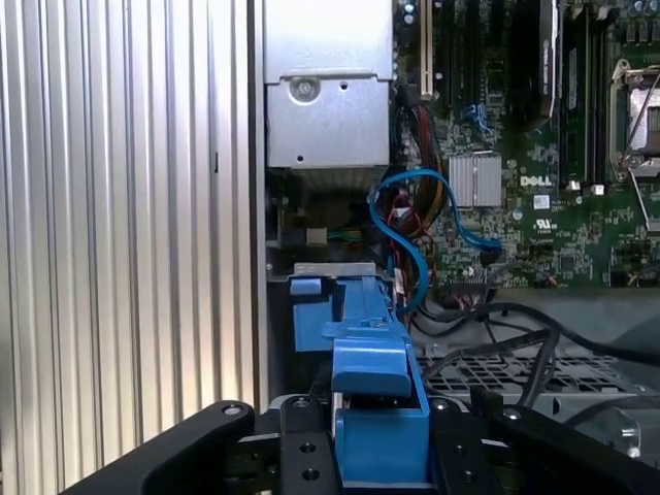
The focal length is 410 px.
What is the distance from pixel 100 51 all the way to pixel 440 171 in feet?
1.062

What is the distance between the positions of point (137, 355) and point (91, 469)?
11.7 cm

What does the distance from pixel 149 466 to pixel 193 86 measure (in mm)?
355

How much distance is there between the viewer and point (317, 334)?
0.220 meters

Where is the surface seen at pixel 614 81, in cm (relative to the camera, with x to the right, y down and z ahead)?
(23.8, -14.3, 33.7)

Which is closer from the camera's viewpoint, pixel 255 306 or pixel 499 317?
pixel 255 306

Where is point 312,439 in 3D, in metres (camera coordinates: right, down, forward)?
(-0.004, 0.044, 0.096)

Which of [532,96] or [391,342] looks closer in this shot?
[391,342]

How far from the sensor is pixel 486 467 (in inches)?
3.39

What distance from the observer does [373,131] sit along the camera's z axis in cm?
20.6

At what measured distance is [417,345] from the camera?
0.367 meters

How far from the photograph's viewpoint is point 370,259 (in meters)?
0.313

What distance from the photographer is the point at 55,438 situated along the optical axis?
14.93 inches

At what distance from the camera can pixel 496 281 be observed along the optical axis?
35.0 centimetres

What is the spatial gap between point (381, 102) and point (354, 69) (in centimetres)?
2.1

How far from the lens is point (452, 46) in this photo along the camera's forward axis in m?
0.338

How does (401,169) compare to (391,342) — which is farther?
(401,169)

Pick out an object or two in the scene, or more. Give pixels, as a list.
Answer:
- blue cables (410, 245)
